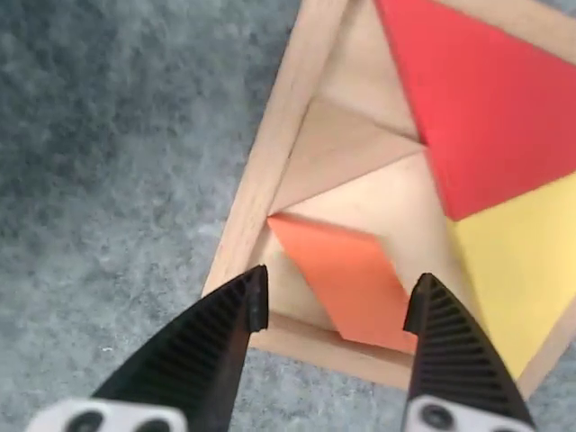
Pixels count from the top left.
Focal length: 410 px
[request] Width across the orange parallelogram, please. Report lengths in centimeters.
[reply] 2.5
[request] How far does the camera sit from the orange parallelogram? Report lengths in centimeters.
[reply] 12.7
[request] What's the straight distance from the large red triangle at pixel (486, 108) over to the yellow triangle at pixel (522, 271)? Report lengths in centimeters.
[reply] 5.2
